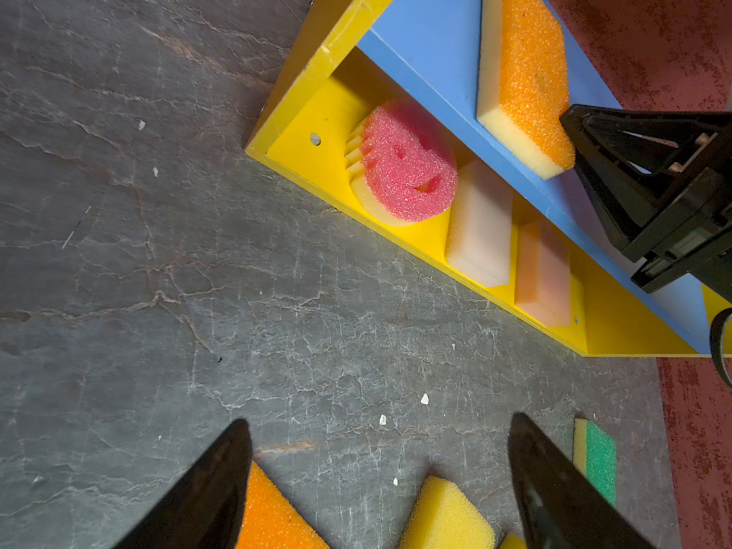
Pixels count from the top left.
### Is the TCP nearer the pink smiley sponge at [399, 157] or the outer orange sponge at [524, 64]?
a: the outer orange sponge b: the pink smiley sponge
a

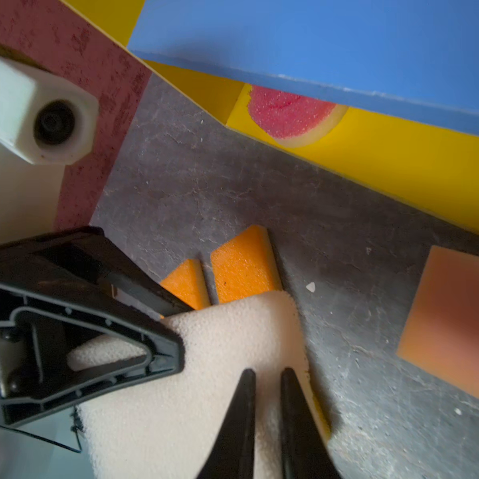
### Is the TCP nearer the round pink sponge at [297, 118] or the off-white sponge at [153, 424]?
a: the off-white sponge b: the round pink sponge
a

